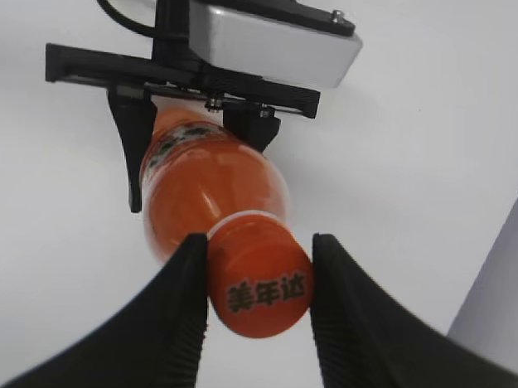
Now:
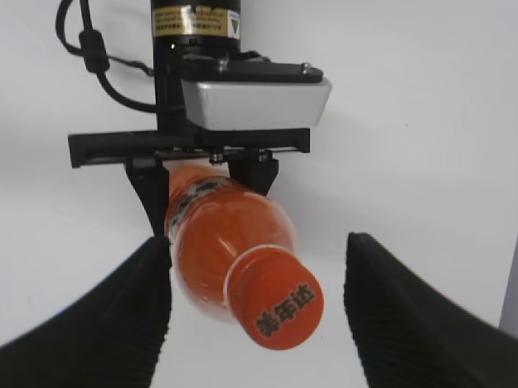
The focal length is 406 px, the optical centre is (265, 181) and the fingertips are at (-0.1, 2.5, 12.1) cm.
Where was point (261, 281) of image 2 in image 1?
[244, 252]
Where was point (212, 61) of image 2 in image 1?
out of view
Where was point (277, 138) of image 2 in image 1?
[283, 96]
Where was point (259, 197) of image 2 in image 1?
[256, 154]
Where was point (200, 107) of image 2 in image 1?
[208, 35]
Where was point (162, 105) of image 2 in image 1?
[162, 30]
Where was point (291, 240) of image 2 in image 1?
[284, 210]
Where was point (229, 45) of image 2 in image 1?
out of view
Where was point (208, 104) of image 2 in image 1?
[218, 33]
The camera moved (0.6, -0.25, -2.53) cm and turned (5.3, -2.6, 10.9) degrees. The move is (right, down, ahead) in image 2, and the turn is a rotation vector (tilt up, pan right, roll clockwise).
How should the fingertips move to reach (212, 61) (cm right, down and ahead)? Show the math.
Same point in image 1: out of view, so can't triangulate
Depth ~ 19.1 cm
Right of the camera = (x - centre x) * depth / focal length = (212 - 265) * 19.1 / 406 = -2.5 cm
Down from the camera = (y - centre y) * depth / focal length = (61 - 181) * 19.1 / 406 = -5.6 cm
From the fingertips = (right, down, depth) - fingertips = (-2.5, -5.6, 19.1) - (-0.1, 2.5, 12.1) = (-2.4, -8.1, 7.0) cm
Would the fingertips close on that exact spot? no
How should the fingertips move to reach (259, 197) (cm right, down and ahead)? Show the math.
Same point in image 1: (256, 154)
Lens distortion: small
Corrected for the turn = (256, 154) rotated by (-5.3, 2.6, -10.9) degrees = (273, 192)
Shift in x = 273 - 259 = 14 px
Pixels from centre = 273 - 265 = 8 px
Depth = (focal length * move right - pixels from centre * move ahead) / shift = (406 * 0.6 - 8 * (-2.53)) / 14 = (243.6 - (-20.24)) / 14 = 263.84 / 14 = 18.8 cm
Right of the camera = (x - centre x) * depth / focal length = (259 - 265) * 18.8 / 406 = -0.3 cm
Down from the camera = (y - centre y) * depth / focal length = (197 - 181) * 18.8 / 406 = 0.7 cm
From the fingertips = (right, down, depth) - fingertips = (-0.3, 0.7, 18.8) - (-0.1, 2.5, 12.1) = (-0.2, -1.8, 6.7) cm
Would the fingertips close on that exact spot? no
